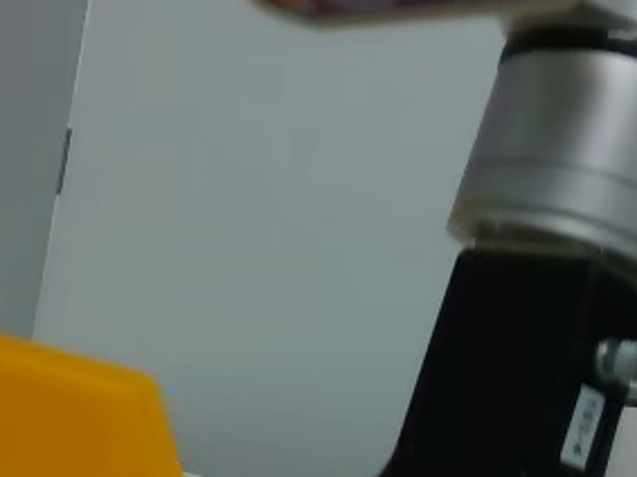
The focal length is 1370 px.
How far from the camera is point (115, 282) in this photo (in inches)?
35.73

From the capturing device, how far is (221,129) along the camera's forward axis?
0.905m

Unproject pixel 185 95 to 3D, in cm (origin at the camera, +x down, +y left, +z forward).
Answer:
(-9.3, 8.6, 90.1)

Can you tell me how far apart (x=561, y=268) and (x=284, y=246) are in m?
0.600

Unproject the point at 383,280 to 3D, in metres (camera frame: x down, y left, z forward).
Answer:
(0.028, -0.043, 0.925)

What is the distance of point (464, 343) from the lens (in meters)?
0.329

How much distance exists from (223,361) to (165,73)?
19.5 centimetres

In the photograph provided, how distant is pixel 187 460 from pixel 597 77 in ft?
2.116

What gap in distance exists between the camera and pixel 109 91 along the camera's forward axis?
35.27 inches

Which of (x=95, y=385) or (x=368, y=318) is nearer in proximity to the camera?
(x=95, y=385)

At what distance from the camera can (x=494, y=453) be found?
31.8cm

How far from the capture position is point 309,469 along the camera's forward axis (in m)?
0.933

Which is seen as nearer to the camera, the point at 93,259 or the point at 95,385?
the point at 95,385

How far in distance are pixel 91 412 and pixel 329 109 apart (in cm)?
42.1

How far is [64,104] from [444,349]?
23.31 inches

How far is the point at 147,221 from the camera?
0.906m

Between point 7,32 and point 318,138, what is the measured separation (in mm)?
222

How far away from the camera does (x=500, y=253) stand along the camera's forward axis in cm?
33.2

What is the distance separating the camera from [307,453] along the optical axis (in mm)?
932

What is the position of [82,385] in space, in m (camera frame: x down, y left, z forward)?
(0.058, 0.093, 0.531)
